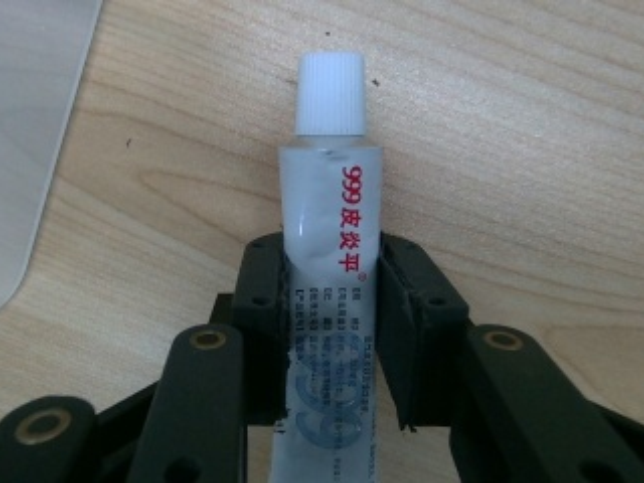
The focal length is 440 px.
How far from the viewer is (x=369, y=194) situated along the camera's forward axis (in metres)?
0.078

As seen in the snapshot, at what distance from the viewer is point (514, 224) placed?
10.9 centimetres

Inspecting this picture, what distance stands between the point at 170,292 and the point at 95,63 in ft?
0.196

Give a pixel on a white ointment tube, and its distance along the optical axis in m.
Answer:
(331,220), 0.078 m

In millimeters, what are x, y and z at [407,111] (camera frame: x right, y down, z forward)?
(20, -30, 104)

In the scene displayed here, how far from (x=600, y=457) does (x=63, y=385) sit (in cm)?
12.5

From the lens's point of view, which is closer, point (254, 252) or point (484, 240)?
point (254, 252)

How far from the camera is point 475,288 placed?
11.2cm

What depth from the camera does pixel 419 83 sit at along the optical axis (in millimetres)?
103

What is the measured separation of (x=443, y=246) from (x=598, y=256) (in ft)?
0.122

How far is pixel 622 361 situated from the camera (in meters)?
0.115

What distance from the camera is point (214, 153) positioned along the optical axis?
106 mm

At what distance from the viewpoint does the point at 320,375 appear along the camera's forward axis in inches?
3.27

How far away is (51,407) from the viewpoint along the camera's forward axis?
0.184 feet

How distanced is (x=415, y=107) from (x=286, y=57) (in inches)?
1.27

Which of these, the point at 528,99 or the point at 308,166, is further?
the point at 528,99

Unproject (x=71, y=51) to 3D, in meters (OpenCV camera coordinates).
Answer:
(-0.060, -0.046, 0.101)
